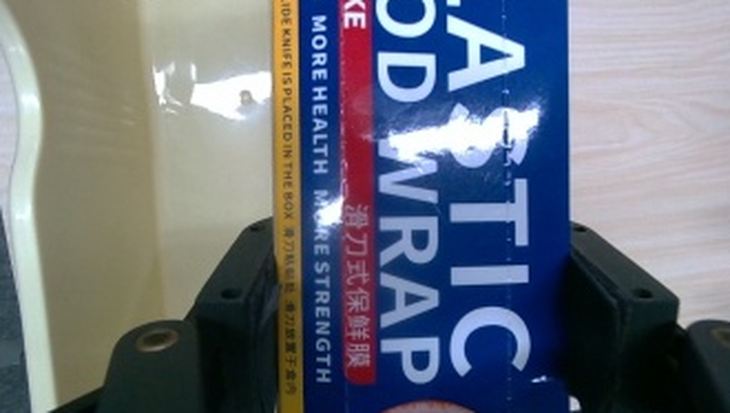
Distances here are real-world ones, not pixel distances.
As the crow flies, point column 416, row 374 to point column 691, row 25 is 18.0 inches.
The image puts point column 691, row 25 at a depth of 16.0 inches.
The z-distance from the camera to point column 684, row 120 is 16.3 inches.
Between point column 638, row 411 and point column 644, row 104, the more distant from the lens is point column 644, row 104.
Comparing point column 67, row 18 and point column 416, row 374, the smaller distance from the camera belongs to point column 416, row 374.
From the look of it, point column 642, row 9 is 15.7 inches from the camera.
